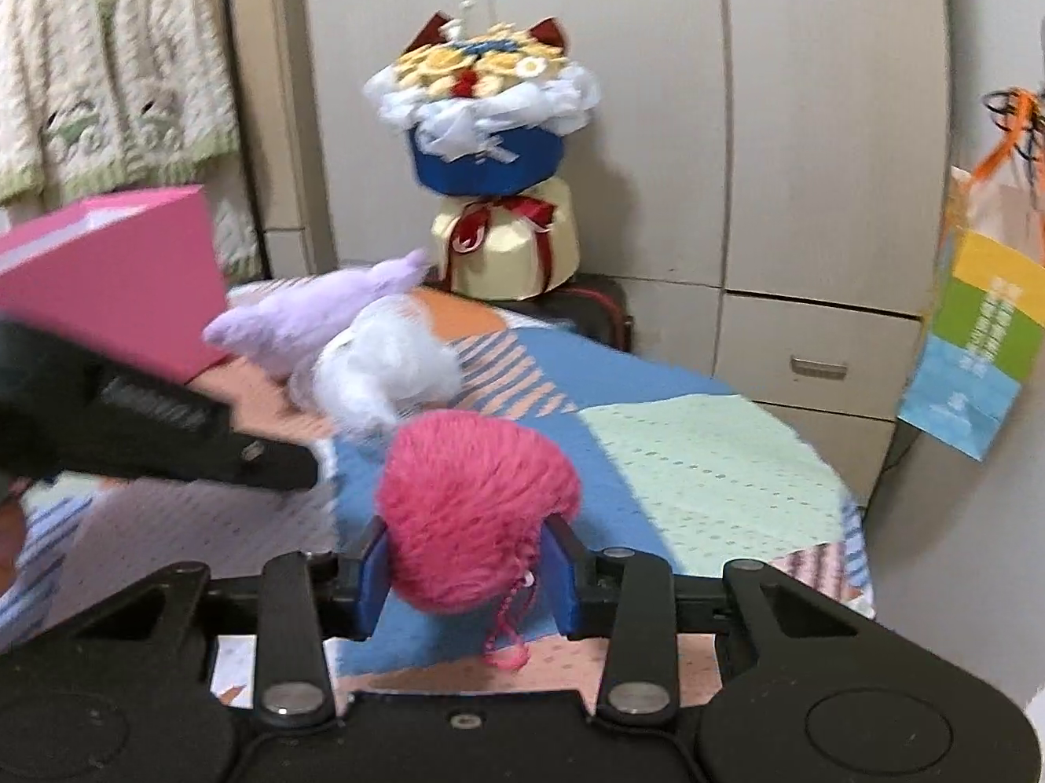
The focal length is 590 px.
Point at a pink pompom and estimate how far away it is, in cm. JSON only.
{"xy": [471, 485], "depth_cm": 14.2}
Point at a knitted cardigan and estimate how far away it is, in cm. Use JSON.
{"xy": [108, 92], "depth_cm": 87.4}
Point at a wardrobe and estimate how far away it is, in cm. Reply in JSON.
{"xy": [750, 3], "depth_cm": 61.4}
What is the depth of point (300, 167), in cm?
119.4
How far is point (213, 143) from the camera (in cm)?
105.1
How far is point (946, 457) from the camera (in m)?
0.608
